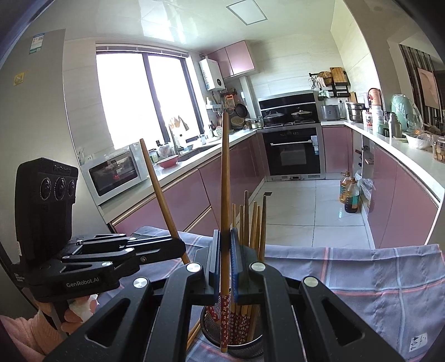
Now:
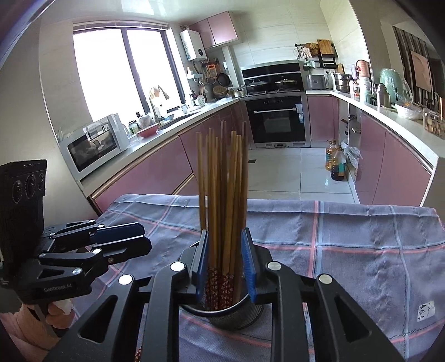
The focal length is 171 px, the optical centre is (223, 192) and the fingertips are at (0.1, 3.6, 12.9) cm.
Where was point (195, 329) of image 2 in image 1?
[213, 356]
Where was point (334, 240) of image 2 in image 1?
[339, 284]
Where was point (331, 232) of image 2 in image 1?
[337, 278]
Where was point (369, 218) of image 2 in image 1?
[373, 262]
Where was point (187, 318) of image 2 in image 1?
[206, 347]
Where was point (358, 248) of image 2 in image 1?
[360, 291]
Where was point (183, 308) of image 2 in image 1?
[203, 337]
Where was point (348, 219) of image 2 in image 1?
[353, 265]
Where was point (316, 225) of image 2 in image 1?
[325, 270]
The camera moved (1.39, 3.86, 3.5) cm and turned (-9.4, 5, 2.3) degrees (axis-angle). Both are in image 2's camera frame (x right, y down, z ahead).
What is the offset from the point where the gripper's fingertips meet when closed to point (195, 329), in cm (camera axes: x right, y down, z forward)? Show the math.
Same point in image 1: (213, 356)
Lens distortion: too large to triangulate
Depth by eye: about 16.9 cm
Right of the camera: about -3.6 cm
Down from the camera: about 17.8 cm
Offset = (right, down, depth) - fingertips = (-3.6, 17.8, 16.9) - (0.1, 3.6, 12.9) = (-3.7, 14.2, 4.0) cm
Would the fingertips close on that exact spot? no
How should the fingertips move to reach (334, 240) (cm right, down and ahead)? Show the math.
Same point in image 1: (339, 284)
Lens distortion: too large to triangulate
Depth by eye: about 21.6 cm
Right of the camera: about 17.0 cm
Down from the camera: about 7.2 cm
Offset = (right, down, depth) - fingertips = (17.0, 7.2, 21.6) - (0.1, 3.6, 12.9) = (16.9, 3.6, 8.7) cm
Would the fingertips close on that exact spot? no
